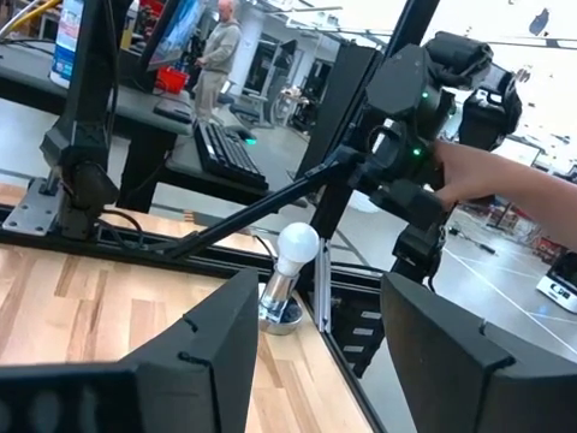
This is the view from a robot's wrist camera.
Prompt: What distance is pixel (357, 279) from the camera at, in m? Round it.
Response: It's 0.76 m away.

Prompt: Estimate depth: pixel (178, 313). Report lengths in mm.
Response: 509 mm from the camera.

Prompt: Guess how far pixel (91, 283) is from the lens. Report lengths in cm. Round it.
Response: 50 cm.

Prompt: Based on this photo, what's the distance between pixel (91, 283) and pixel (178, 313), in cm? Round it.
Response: That's roughly 12 cm.

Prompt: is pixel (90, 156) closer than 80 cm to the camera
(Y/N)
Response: Y

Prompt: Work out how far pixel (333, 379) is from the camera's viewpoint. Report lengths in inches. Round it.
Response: Approximately 20 in.

